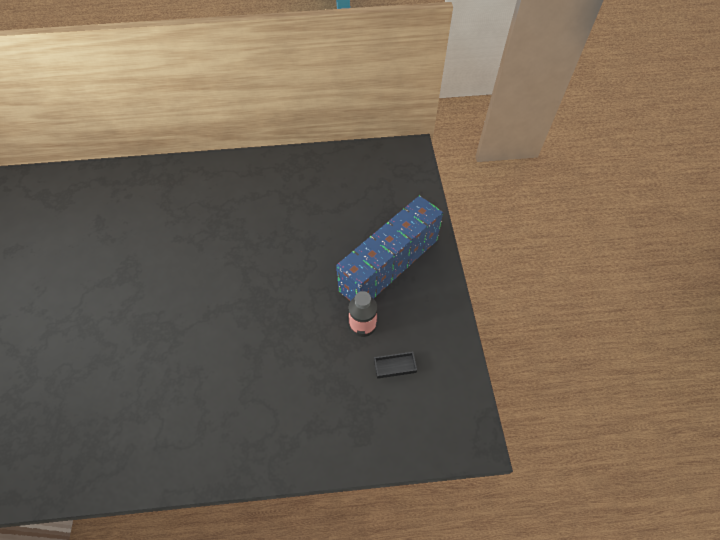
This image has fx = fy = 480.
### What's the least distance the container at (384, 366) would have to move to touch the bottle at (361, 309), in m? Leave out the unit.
0.05

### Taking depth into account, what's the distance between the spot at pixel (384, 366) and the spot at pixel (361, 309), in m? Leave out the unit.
0.13

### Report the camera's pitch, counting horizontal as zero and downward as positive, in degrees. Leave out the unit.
58

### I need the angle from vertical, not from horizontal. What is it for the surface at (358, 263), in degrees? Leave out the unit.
90

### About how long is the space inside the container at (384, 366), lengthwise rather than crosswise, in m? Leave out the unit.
0.07

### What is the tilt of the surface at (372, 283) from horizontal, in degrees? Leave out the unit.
90

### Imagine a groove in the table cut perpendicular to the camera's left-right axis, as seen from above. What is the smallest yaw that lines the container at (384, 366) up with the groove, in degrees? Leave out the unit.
83

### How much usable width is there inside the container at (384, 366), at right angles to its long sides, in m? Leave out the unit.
0.03

